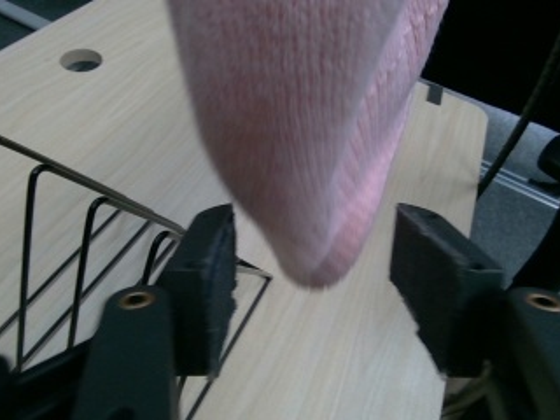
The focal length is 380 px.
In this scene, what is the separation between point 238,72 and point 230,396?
0.264m

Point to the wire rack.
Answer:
[23,237]

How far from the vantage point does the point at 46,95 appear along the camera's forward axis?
1.423ft

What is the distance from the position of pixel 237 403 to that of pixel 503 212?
4.461ft

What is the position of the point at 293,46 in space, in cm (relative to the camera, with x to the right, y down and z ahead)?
(0.3, -3.7, 8.6)

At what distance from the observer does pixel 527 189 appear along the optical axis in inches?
55.77

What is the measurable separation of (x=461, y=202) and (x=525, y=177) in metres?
1.244

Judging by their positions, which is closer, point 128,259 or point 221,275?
point 221,275

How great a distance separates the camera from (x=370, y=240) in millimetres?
395

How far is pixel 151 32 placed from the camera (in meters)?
0.541

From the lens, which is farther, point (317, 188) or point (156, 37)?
point (156, 37)

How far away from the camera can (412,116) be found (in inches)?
20.90

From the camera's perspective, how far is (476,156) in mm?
504

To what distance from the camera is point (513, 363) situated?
0.065 meters

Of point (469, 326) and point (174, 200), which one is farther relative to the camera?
point (174, 200)

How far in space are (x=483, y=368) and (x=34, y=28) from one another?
192.6 cm

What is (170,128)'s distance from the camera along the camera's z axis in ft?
1.439

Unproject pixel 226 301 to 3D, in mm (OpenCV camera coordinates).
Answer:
(-12, 21, 87)
